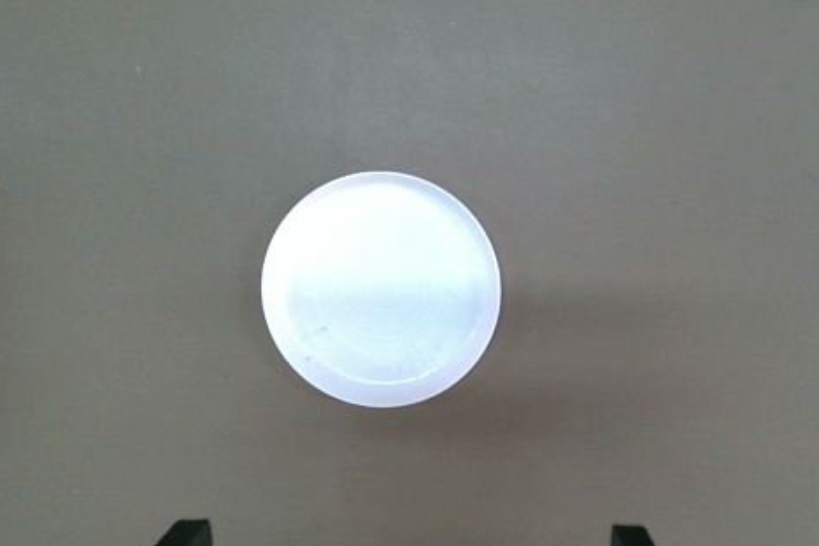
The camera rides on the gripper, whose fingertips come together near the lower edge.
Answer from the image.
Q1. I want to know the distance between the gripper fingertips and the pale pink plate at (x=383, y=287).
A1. Roughly 14.9 in.

